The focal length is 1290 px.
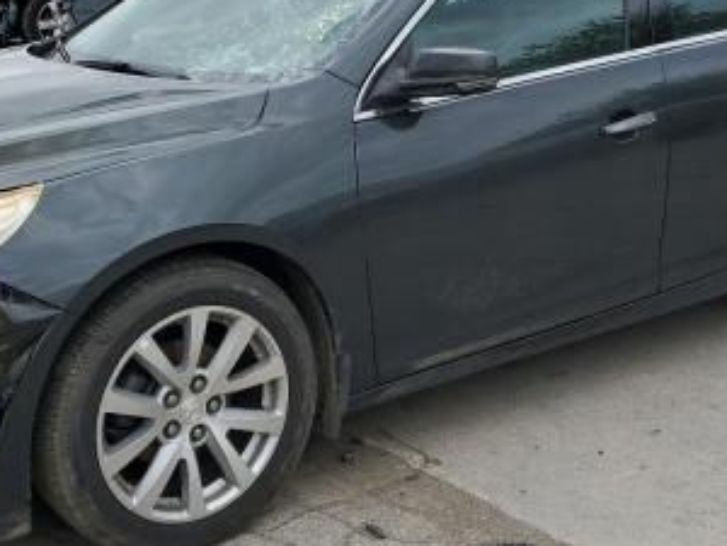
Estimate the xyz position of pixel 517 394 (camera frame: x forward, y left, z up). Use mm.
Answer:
(4283, -501, -395)

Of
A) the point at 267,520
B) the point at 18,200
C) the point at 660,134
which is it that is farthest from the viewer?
the point at 660,134

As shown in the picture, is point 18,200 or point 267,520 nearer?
point 18,200

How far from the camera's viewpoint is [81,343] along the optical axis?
2945 millimetres

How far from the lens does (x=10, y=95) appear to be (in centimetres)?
362

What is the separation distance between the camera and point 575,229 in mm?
3900

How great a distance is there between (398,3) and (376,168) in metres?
0.54

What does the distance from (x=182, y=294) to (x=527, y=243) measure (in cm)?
116

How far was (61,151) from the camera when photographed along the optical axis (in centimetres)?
309

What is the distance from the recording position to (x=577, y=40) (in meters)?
3.99

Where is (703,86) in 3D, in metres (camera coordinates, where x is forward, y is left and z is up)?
(4.20, -1.09, 0.60)

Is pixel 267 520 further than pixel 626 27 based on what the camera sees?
No

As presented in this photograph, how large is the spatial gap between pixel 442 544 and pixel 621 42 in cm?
170

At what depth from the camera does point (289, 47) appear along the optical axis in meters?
3.70

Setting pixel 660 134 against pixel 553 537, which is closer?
pixel 553 537

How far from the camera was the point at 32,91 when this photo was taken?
3663 mm

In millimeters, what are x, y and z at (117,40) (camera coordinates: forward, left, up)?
(4252, 823, 779)

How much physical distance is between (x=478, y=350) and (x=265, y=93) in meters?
1.00

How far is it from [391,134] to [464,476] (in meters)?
1.00

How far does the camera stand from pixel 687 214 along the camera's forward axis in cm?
422

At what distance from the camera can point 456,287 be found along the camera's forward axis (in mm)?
3651

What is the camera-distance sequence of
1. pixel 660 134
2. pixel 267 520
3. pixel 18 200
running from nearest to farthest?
1. pixel 18 200
2. pixel 267 520
3. pixel 660 134

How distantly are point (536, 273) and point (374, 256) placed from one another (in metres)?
0.61
